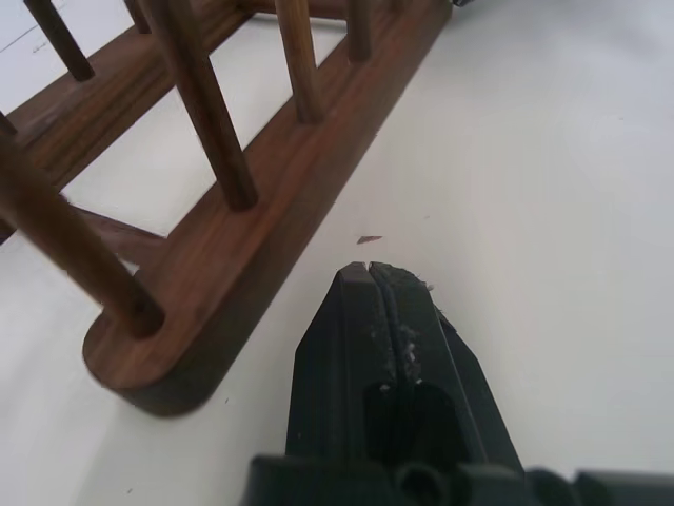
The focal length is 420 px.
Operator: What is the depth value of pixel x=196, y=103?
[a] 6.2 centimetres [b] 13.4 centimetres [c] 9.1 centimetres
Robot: c
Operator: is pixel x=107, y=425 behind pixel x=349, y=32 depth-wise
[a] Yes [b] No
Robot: b
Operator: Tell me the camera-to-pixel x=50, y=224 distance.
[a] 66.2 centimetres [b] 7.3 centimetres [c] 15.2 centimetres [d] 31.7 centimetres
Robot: b
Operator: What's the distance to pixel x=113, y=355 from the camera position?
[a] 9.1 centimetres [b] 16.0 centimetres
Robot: a
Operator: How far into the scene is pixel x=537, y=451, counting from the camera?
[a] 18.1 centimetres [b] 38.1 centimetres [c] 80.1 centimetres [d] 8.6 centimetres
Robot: d
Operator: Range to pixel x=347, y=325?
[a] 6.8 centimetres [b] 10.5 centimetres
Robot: a
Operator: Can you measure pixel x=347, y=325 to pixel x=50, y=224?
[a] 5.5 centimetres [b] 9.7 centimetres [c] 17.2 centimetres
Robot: a
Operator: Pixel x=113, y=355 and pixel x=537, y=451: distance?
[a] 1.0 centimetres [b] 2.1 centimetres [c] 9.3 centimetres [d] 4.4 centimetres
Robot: c
